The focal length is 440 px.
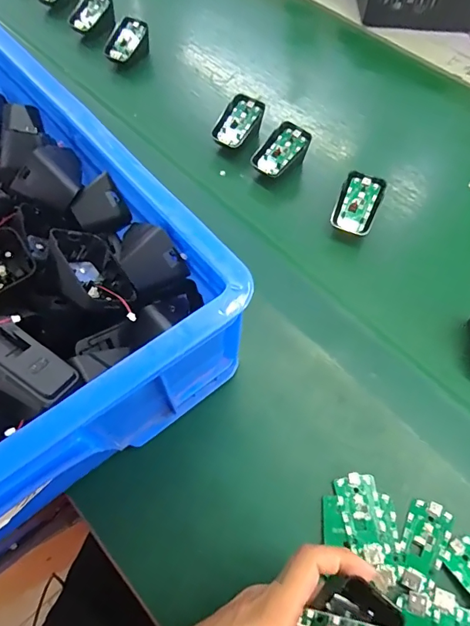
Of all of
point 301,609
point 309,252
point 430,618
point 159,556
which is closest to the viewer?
point 301,609

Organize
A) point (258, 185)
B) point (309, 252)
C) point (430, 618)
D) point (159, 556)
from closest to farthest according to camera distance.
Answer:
point (430, 618) < point (159, 556) < point (309, 252) < point (258, 185)

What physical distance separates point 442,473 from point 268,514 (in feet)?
0.49

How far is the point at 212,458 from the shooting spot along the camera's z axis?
1.243ft

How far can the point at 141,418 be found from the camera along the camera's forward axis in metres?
0.36

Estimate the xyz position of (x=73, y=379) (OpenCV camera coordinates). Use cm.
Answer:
(-10.2, 4.2, 27.8)

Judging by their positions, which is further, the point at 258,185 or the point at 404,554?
the point at 258,185

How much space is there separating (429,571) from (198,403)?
0.22 meters

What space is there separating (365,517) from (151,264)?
0.839ft

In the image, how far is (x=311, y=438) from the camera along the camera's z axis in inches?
14.97

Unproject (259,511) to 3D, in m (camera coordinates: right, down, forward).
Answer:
(0.021, 0.165, 0.365)

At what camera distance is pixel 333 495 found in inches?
13.99

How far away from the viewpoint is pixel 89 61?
65.6 cm

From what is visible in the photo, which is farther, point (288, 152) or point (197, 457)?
point (288, 152)

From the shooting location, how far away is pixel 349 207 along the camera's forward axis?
1.576 feet

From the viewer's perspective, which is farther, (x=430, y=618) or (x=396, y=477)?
(x=396, y=477)

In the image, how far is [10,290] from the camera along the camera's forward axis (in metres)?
0.30

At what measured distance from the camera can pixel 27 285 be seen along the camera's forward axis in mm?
302

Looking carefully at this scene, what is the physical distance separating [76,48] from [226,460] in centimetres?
65.0

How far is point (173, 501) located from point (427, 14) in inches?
29.52

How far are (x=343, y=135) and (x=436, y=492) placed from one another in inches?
17.13

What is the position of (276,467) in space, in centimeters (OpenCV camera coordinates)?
(3.5, 13.2, 37.6)

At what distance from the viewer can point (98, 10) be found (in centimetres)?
66.1
